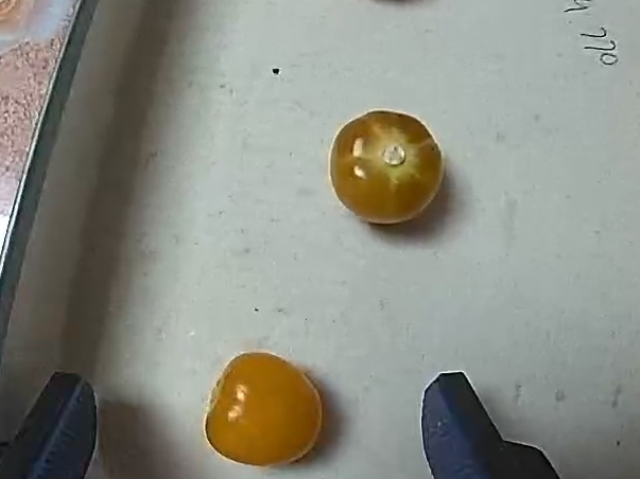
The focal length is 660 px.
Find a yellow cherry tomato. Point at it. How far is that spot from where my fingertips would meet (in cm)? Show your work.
Where the fingertips would meet: pixel (256, 385), depth ~ 13.1 cm
Yellow cherry tomato: pixel (265, 407), depth ~ 11.3 cm
Forward = object depth - fingertip depth = 11.3 - 13.1 = -1.8 cm
Right of the fingertips ~ 0.2 cm
Down from the fingertips ~ -0.1 cm
Straight-line distance = sqrt(forward**2 + right**2 + down**2) = sqrt((-1.8)**2 + 0.2**2 + (-0.1)**2) = 1.8 cm
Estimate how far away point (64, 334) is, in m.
0.132
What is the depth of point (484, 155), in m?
0.145
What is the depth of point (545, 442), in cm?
12.6
